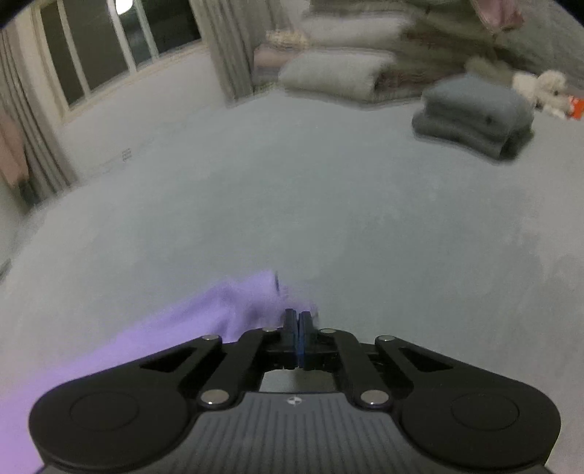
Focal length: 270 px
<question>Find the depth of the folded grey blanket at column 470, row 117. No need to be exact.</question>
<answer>276 mm</answer>
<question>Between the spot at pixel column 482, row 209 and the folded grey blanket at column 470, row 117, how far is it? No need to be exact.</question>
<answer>158 mm</answer>
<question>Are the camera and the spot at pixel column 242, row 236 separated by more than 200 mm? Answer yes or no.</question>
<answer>yes</answer>
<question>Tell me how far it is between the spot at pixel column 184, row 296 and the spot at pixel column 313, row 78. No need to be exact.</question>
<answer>751 mm</answer>
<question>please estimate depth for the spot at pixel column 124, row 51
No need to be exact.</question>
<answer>1457 mm</answer>
